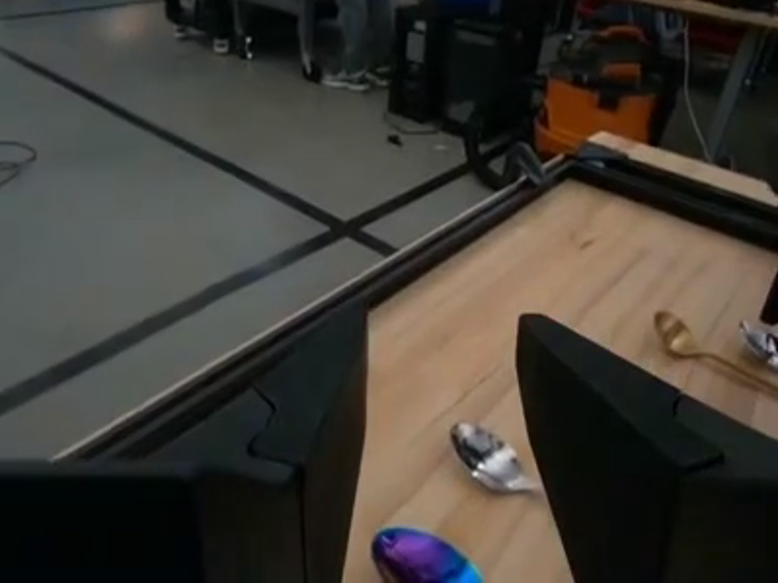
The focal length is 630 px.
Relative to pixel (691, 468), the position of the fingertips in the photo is higher.
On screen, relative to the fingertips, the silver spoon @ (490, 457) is lower.
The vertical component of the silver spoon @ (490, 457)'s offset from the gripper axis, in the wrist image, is 8 in down.
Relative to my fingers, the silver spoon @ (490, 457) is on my right.
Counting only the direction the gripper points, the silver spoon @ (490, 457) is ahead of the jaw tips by 8 in.
